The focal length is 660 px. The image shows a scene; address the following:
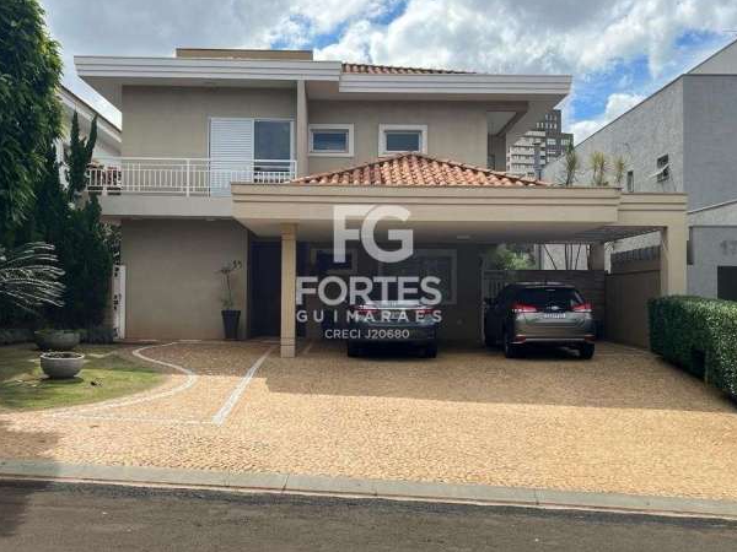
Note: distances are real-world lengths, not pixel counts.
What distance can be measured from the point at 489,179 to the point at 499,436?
6.37 meters

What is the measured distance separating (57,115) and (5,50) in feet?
4.58

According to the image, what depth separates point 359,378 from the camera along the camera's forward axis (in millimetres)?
10586

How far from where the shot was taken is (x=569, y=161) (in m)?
22.2

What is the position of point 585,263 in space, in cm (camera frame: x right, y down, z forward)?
(791, -47, 2400)

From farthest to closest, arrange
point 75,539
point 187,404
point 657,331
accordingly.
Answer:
1. point 657,331
2. point 187,404
3. point 75,539

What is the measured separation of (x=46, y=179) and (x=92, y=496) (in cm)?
1013

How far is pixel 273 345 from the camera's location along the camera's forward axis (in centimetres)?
1442

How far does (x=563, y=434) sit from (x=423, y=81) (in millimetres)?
10336

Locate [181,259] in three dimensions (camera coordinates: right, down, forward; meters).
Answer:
(-4.45, -0.40, 15.63)

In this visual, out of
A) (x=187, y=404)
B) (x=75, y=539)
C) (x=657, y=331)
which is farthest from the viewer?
(x=657, y=331)

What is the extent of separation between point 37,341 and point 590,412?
9.58 metres

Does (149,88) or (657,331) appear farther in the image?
(149,88)

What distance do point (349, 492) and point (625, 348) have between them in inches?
403

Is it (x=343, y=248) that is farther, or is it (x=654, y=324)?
(x=343, y=248)

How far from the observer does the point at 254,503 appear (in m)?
5.37

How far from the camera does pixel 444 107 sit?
53.3 ft

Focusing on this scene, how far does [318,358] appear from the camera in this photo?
487 inches

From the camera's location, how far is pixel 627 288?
15.2 m

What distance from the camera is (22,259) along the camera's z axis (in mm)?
8811

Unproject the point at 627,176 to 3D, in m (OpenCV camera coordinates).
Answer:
(9.46, -3.66, 24.03)

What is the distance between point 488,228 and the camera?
42.1ft

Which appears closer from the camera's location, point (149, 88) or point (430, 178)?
point (430, 178)
